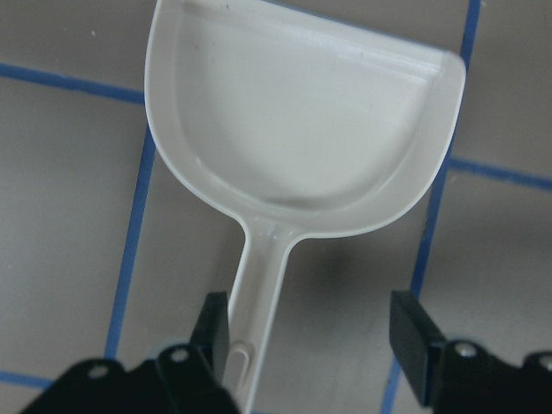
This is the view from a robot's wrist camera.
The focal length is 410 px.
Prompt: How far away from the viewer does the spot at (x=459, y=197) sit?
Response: About 347 millimeters

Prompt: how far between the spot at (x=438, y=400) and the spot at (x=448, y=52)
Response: About 307 millimeters

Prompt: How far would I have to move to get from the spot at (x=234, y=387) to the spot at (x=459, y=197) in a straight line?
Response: About 234 millimeters

